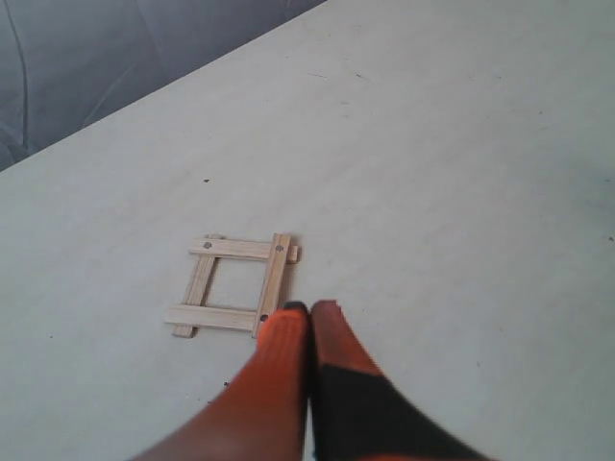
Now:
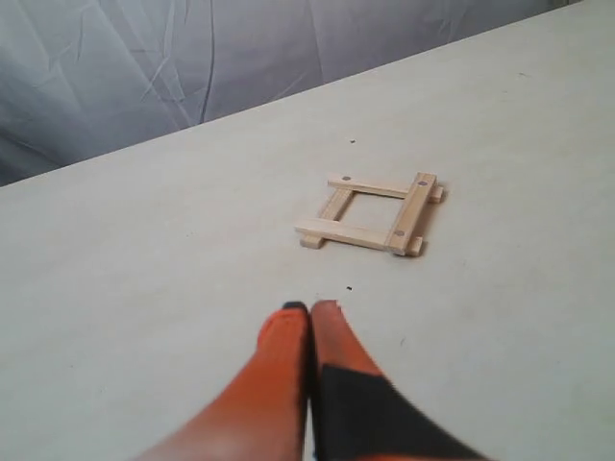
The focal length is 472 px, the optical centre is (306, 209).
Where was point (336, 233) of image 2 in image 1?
[206, 324]
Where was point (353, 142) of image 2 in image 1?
[206, 182]
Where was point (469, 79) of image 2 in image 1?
[311, 82]
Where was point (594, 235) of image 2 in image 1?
[419, 290]
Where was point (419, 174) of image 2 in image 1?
[275, 235]
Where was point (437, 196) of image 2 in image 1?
[293, 258]
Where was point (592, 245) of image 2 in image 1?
[417, 302]
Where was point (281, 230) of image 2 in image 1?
[150, 318]
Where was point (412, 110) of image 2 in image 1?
[261, 131]
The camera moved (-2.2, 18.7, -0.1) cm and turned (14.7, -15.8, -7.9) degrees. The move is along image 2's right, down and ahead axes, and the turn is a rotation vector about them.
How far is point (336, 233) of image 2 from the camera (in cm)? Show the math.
Match in image 1: (206, 324)
Lens distortion: small
With the camera's turn undone = (206, 324) rotated by (-14.7, 15.8, 7.9) degrees = (310, 452)
Disparity in y = 452 - 233 = 219 px
Pixels from centre = 452 - 209 = 243 px
Depth = (focal length * move down - pixels from centre * move ahead) / disparity = (472 * 18.7 - 243 * (-0.1)) / 219 = (8826.4 - (-24.3)) / 219 = 8850.7 / 219 = 40.4 cm
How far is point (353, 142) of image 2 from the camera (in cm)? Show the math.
Match in image 1: (206, 182)
Lens distortion: small
With the camera's turn undone = (206, 182) rotated by (-14.7, 15.8, 7.9) degrees = (334, 300)
Disparity in y = 300 - 142 = 158 px
Pixels from centre = 300 - 209 = 91 px
Depth = (focal length * move down - pixels from centre * move ahead) / disparity = (472 * 18.7 - 91 * (-0.1)) / 158 = (8826.4 - (-9.1)) / 158 = 8835.5 / 158 = 55.9 cm
